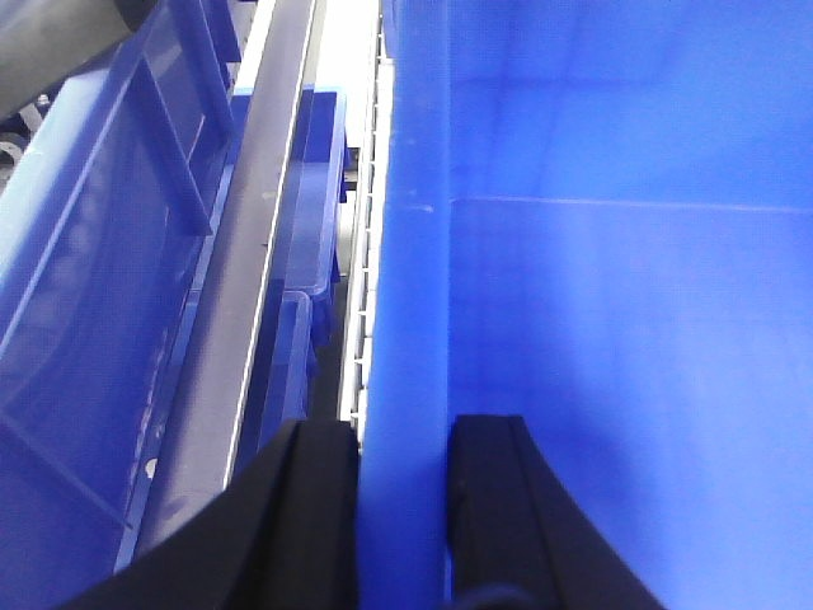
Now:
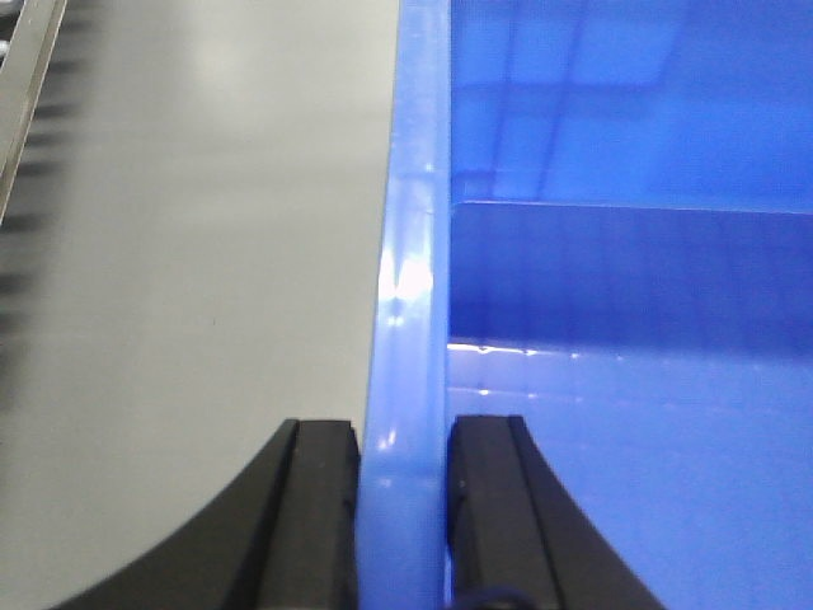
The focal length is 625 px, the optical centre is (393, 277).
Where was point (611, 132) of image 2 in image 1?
[605, 130]
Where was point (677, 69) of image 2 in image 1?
[670, 67]
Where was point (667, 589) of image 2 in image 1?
[657, 582]
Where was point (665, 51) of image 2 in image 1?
[658, 49]
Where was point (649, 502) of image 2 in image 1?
[640, 497]
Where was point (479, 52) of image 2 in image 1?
[474, 49]
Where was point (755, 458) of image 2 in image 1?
[744, 453]
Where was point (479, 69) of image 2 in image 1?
[474, 65]
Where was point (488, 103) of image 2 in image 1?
[483, 100]
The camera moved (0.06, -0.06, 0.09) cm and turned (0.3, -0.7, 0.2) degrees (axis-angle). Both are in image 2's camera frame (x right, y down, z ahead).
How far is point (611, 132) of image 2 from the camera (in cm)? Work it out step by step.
Same point in image 1: (605, 130)
Lens distortion: small
Corrected for the turn = (605, 130) rotated by (-0.3, 0.7, -0.2) degrees = (613, 132)
Parallax in x = 613 - 611 = 2 px, too small to triangulate
Depth ~ 28.8 cm
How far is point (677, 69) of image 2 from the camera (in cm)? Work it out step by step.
Same point in image 1: (670, 67)
Lens distortion: small
Corrected for the turn = (670, 67) rotated by (-0.3, 0.7, -0.2) degrees = (678, 69)
Parallax in x = 678 - 677 = 1 px, too small to triangulate
Depth ~ 26.0 cm
